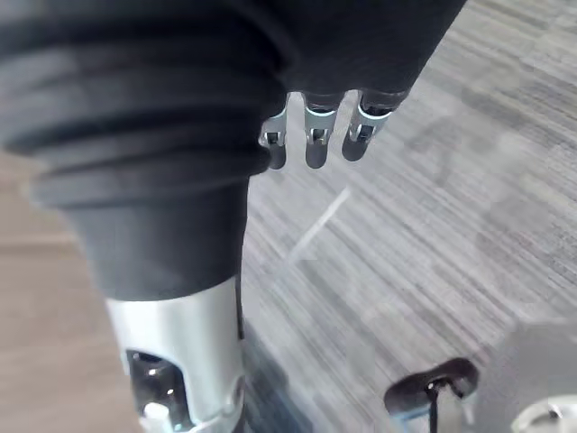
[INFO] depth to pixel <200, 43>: 43 mm.
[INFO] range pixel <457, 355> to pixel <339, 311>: 223 mm.
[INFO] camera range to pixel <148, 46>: 40 mm.
